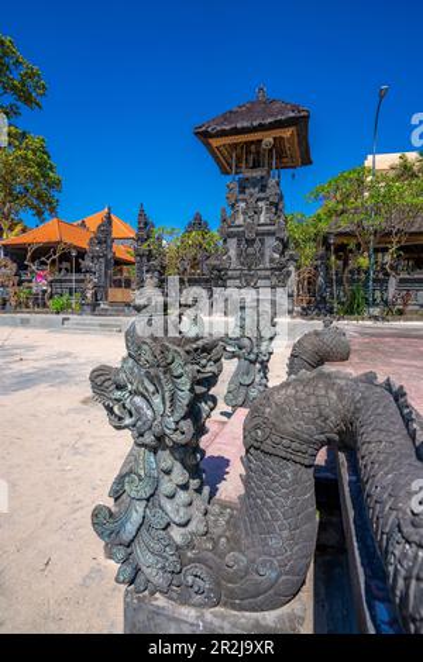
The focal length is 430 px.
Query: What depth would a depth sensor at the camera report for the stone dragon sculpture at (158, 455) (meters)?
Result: About 1.89 m from the camera.
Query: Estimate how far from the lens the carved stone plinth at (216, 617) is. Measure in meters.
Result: That's 1.79 m.
